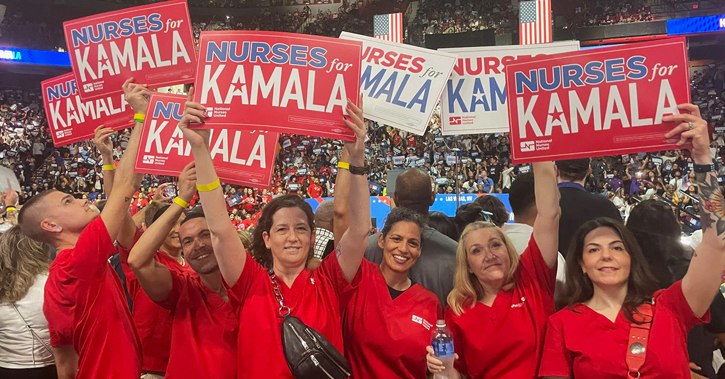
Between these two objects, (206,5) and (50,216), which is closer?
(50,216)

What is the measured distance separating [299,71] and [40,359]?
2049mm

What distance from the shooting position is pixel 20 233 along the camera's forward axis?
304 cm

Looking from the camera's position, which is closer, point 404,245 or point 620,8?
point 404,245

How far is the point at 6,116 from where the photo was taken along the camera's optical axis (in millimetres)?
19250

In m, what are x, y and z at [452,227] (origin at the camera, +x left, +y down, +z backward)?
(-0.64, 0.27, -4.03)

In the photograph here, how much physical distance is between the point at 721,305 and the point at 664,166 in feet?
40.3

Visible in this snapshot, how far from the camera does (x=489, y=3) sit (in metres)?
23.9

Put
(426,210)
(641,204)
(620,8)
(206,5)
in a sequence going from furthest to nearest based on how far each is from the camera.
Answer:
(206,5) → (620,8) → (426,210) → (641,204)

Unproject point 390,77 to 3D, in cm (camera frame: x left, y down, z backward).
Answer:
(-18, -70, -353)

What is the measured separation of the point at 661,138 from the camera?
2.40 metres

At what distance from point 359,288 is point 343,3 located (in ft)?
85.4

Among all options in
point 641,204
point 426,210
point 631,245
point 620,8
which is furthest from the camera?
point 620,8

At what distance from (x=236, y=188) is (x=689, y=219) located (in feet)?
36.9

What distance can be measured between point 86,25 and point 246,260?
1967 millimetres

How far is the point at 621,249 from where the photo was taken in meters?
2.37

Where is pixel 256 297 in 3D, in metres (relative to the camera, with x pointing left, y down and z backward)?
(0.46, 0.47, -2.43)

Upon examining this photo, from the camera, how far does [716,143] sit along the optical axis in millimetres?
16797

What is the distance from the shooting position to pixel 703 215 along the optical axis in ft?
7.18

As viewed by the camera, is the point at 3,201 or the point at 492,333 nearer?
the point at 492,333

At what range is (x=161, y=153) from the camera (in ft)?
10.3

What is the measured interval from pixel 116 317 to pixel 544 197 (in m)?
2.02

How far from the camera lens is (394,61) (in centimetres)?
354
